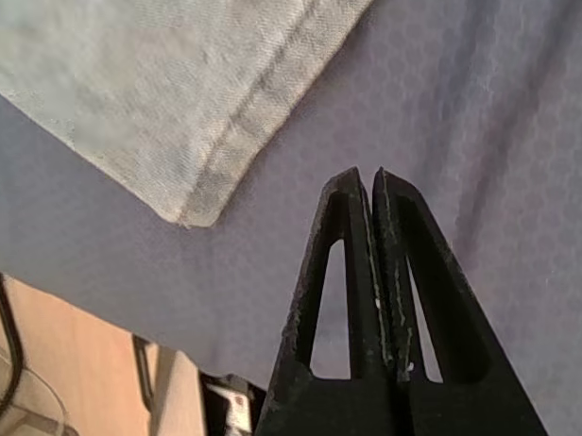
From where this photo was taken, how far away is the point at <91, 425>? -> Approximately 1587 millimetres.
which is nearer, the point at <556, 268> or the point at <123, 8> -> The point at <556, 268>.
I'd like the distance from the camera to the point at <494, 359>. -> Approximately 82 millimetres.
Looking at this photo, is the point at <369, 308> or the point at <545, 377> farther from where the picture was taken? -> The point at <545, 377>.
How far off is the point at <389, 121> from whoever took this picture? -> Approximately 212 millimetres.
